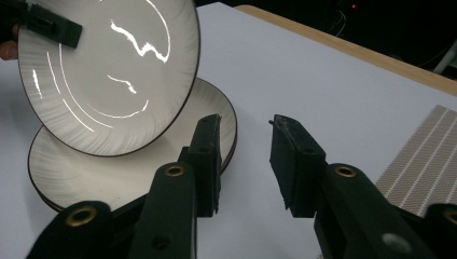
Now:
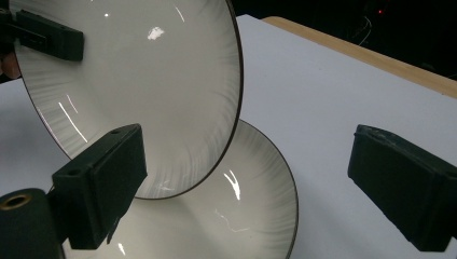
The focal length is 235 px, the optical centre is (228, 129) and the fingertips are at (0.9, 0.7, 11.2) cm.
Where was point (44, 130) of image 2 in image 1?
[27, 102]
